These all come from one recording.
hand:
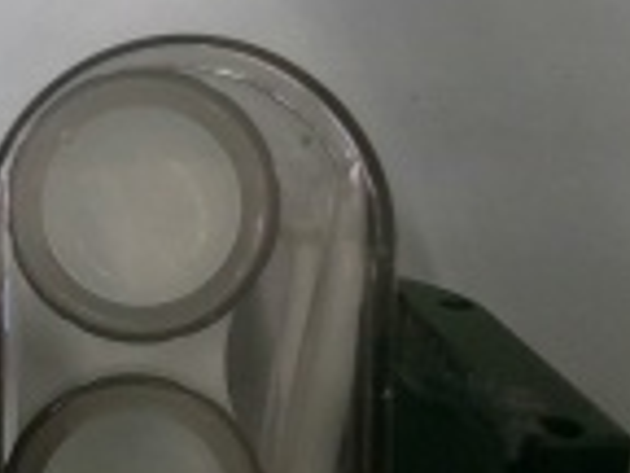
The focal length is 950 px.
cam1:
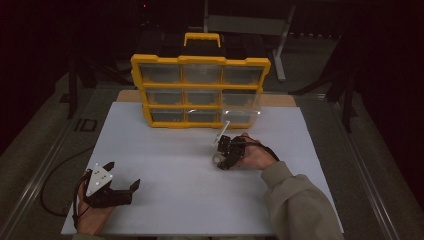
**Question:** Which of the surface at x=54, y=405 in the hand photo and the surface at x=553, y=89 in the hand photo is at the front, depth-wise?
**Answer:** the surface at x=54, y=405 in the hand photo

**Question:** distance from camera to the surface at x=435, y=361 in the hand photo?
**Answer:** 8.6 cm

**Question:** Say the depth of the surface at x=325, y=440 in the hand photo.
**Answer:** 8.1 cm

